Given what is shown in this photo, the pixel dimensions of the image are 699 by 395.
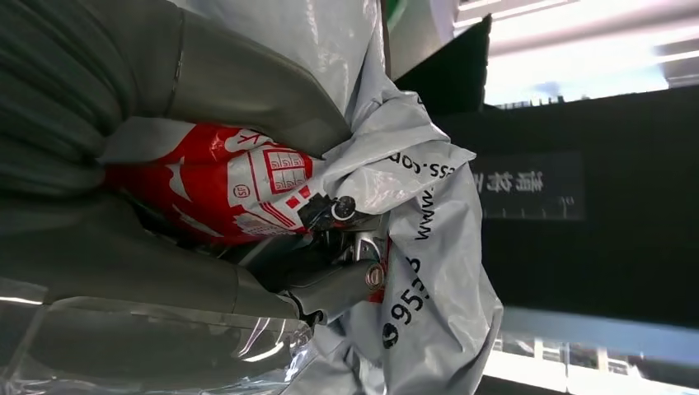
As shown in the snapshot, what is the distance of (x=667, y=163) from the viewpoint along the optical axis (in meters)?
0.177

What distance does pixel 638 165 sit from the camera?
0.183m

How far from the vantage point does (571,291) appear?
161mm

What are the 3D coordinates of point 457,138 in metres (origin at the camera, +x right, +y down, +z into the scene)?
(0.078, -0.045, 0.253)

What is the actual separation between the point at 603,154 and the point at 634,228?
0.163 feet

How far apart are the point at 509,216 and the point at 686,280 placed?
3.00 inches

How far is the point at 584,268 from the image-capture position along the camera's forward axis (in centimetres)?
16.4

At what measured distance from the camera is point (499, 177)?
0.709 feet

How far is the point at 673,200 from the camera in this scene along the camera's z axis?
165 mm

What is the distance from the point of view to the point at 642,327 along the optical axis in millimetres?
145

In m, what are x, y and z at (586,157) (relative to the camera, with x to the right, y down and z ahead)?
(0.134, -0.025, 0.199)

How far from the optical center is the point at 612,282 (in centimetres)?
15.6

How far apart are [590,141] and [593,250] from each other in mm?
73

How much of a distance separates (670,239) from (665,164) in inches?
1.74

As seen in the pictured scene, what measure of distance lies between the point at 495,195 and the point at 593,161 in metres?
0.054

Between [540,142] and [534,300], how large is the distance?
0.104m

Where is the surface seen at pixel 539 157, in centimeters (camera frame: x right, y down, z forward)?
(11.5, -2.7, 21.3)

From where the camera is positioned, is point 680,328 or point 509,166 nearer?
point 680,328

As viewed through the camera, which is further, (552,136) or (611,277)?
(552,136)

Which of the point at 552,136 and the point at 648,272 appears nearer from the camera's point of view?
the point at 648,272

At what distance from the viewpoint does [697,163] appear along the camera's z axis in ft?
0.558
